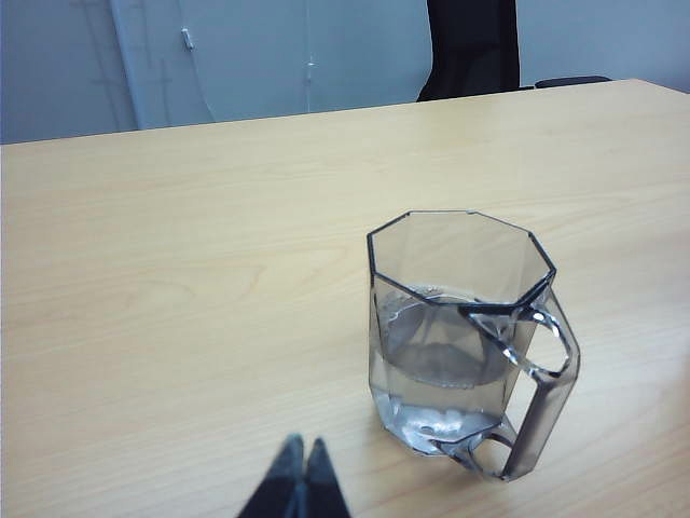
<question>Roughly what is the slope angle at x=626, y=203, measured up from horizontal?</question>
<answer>0°</answer>
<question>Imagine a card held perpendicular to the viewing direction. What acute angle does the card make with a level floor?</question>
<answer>57°</answer>
